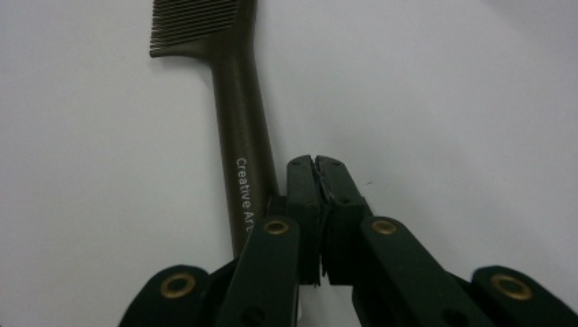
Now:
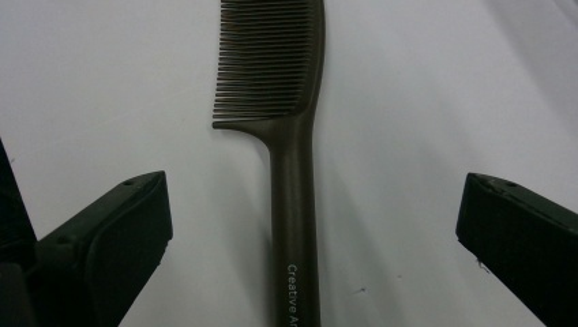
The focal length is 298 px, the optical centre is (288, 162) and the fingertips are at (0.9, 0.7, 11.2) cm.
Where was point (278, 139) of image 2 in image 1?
[217, 52]
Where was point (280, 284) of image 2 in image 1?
[230, 180]
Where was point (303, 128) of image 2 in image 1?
[242, 39]
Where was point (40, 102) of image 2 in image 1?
out of view
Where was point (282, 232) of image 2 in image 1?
[228, 130]
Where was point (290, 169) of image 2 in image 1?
[230, 70]
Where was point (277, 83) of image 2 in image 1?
[211, 5]
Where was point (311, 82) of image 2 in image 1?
[246, 0]
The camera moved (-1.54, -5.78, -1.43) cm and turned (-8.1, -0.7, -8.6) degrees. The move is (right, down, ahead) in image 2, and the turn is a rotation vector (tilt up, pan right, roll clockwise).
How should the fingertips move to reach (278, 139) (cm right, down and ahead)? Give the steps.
Same point in image 1: (217, 52)
Lens distortion: small
Without the rotation = (217, 52) rotated by (8.1, 0.7, 8.6) degrees = (238, -8)
Shift in y = -8 - 139 = -147 px
Pixels from centre = -8 - 162 = -170 px
Depth = (focal length * move down - pixels from centre * move ahead) / shift = (298 * (-5.78) - (-170) * (-1.43)) / (-147) = (-1722.44 - 243.1) / (-147) = -1965.54 / (-147) = 13.4 cm
Right of the camera = (x - centre x) * depth / focal length = (278 - 288) * 13.4 / 298 = -0.4 cm
Down from the camera = (y - centre y) * depth / focal length = (139 - 162) * 13.4 / 298 = -1.0 cm
Offset = (right, down, depth) - fingertips = (-0.4, -1.0, 13.4) - (0.9, 0.7, 11.2) = (-1.3, -1.7, 2.2) cm
Between the fingers? no
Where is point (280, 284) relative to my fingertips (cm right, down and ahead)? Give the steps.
Same point in image 1: (230, 180)
Lens distortion: small
Without the rotation = (230, 180) rotated by (8.1, 0.7, 8.6) degrees = (235, 129)
Shift in y = 129 - 284 = -155 px
Pixels from centre = 129 - 162 = -33 px
Depth = (focal length * move down - pixels from centre * move ahead) / shift = (298 * (-5.78) - (-33) * (-1.43)) / (-155) = (-1722.44 - 47.19) / (-155) = -1769.63 / (-155) = 11.4 cm
Right of the camera = (x - centre x) * depth / focal length = (280 - 288) * 11.4 / 298 = -0.3 cm
Down from the camera = (y - centre y) * depth / focal length = (284 - 162) * 11.4 / 298 = 4.7 cm
Offset = (right, down, depth) - fingertips = (-0.3, 4.7, 11.4) - (0.9, 0.7, 11.2) = (-1.2, 4.0, 0.2) cm
Between the fingers? no
